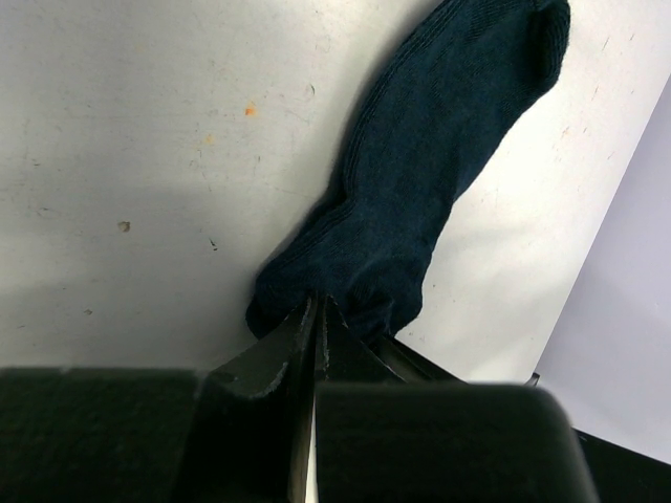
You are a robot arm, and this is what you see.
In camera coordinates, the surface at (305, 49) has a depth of 11.3 centimetres.
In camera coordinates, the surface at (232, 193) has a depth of 11.5 centimetres.
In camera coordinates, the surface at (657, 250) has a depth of 52.6 centimetres.
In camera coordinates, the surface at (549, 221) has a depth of 35.5 centimetres.
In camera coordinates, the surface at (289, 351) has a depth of 9.0 centimetres.
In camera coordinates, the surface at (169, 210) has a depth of 10.4 centimetres.
